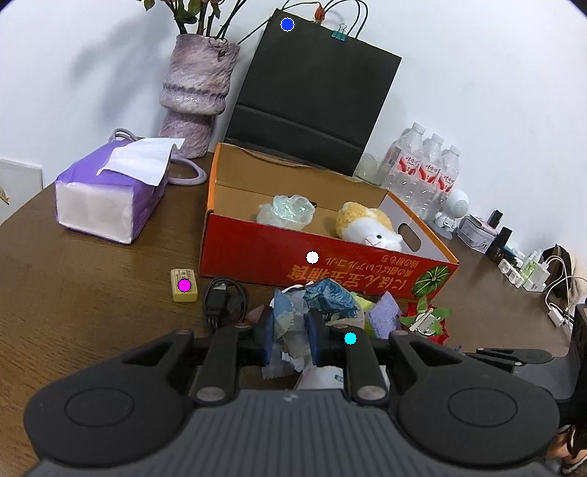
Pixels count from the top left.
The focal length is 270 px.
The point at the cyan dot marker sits 94 millimetres from the camera.
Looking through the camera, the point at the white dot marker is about 266 millimetres away.
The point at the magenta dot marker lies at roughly 226 millimetres from the camera.
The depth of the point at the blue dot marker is 368 millimetres.
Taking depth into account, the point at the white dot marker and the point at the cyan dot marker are 173 millimetres apart.
